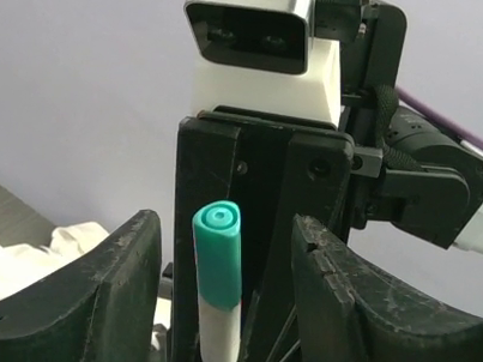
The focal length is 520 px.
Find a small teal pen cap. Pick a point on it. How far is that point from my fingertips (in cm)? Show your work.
Where the fingertips would meet: pixel (225, 226), depth ≈ 14.9 cm
Small teal pen cap: pixel (217, 217), depth ≈ 13.1 cm
Ahead = object depth − fingertip depth = 13.1 − 14.9 = -1.8 cm
Right of the fingertips ≈ -0.2 cm
Down from the fingertips ≈ -0.4 cm
Straight-line distance = √(ahead² + right² + down²) = √((-1.8)² + (-0.2)² + (-0.4)²) = 1.9 cm
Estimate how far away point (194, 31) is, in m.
0.183
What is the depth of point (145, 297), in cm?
12.0
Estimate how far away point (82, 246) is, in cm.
67.0
